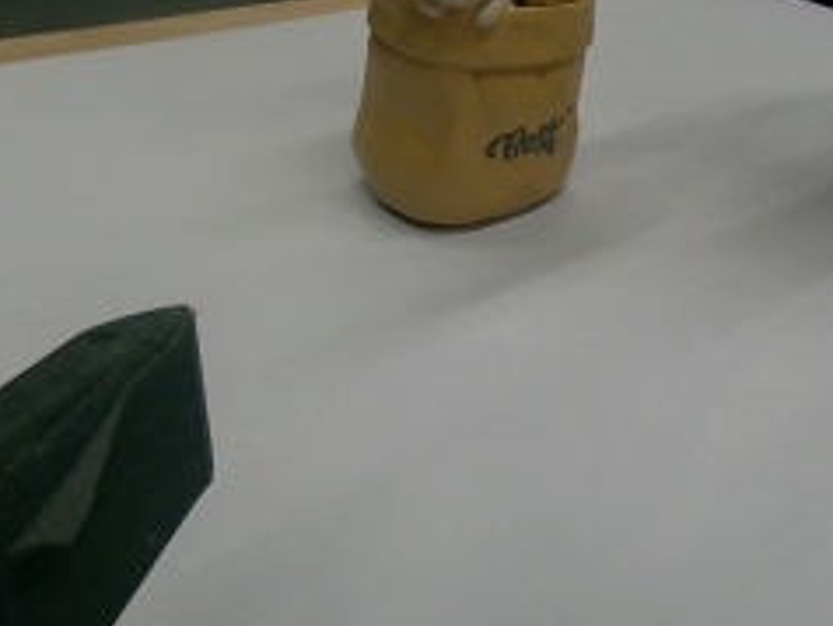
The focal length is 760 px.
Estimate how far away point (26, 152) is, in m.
0.297
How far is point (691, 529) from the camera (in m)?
0.180
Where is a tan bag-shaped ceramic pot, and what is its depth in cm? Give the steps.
Position in the image: (463, 124)
Edge pixels: (364, 78), (576, 104)
Apparent size = √((576 − 364)² + (104 − 78)²) = 214 px
Actual size ≈ 7.5 cm
Depth = focal length × actual size / apparent size = 760 × 7.5 / 214 = 26.6 cm
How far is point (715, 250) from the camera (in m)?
0.282
